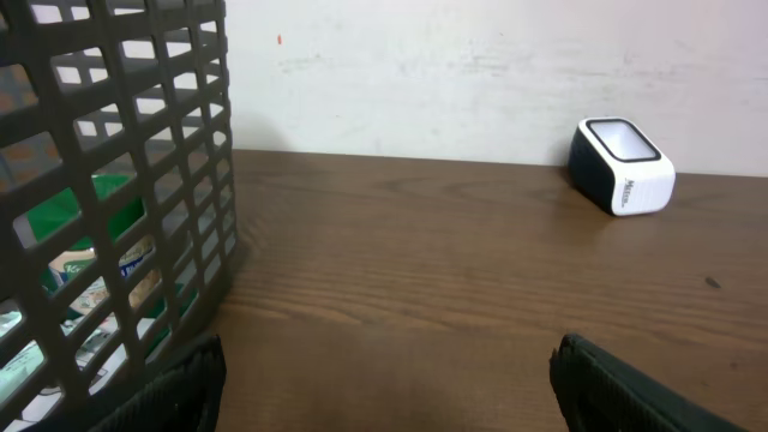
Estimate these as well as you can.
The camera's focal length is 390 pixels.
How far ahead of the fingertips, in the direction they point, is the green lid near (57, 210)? 145 mm.
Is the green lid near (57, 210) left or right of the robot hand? Left.
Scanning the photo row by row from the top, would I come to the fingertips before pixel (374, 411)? Yes.
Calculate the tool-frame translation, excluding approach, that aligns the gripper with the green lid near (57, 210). 204 mm to the left, then 30 mm down.
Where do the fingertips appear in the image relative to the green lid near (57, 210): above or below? Below.
